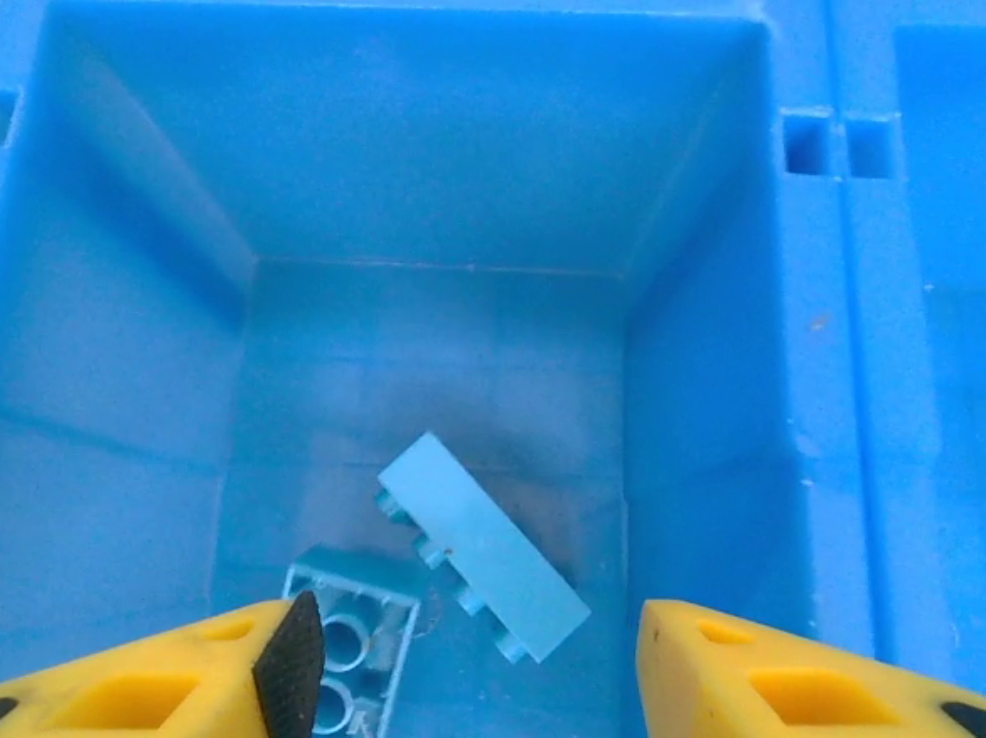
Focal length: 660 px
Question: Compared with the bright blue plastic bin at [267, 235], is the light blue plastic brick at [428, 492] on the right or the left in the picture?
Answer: Right.

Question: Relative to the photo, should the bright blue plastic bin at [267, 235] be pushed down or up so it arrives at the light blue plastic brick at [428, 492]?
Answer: Down.

